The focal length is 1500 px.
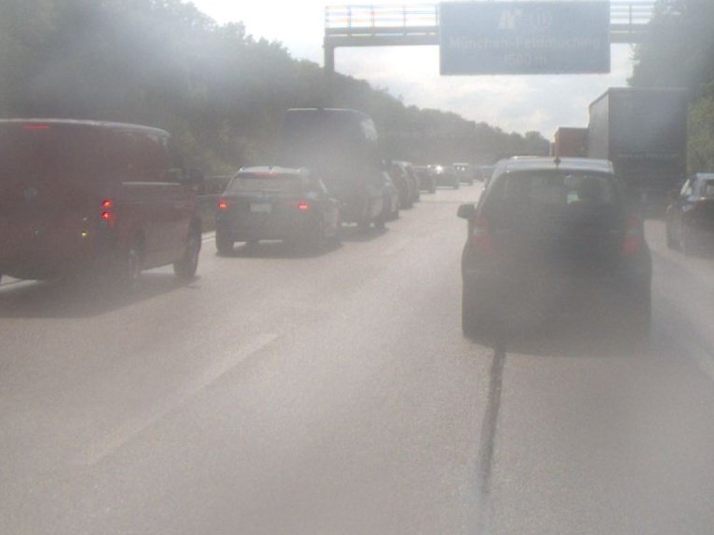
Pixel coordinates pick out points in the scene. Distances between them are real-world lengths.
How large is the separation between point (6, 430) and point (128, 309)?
7.66 meters

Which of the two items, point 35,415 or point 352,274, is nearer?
point 35,415

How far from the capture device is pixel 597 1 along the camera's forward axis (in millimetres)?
69209

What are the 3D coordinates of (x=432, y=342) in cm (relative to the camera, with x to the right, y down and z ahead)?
(66, 63, 1323)

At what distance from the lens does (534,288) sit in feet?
42.9

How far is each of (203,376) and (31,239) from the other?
6.34m

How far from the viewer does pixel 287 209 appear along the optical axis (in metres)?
25.6

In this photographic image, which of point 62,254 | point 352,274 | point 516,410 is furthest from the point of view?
point 352,274

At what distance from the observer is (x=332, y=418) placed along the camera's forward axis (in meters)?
9.29

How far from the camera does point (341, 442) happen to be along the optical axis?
8488 mm

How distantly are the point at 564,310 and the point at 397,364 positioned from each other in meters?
2.27

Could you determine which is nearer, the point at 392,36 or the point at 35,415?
the point at 35,415

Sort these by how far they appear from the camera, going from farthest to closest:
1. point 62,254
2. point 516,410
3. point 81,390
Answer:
1. point 62,254
2. point 81,390
3. point 516,410

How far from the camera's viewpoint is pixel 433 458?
800cm

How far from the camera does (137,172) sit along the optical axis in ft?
58.5

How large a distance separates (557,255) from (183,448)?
18.7 ft

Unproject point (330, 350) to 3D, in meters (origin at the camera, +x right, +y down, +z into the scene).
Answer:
(-0.22, 0.65, 12.72)

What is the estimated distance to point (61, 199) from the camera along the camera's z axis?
16.9 metres

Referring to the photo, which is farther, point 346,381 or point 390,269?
point 390,269

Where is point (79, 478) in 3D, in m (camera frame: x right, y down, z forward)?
(-1.32, 0.97, 7.58)

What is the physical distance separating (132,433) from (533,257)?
17.2 feet

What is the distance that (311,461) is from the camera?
797 cm

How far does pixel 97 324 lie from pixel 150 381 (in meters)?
4.00
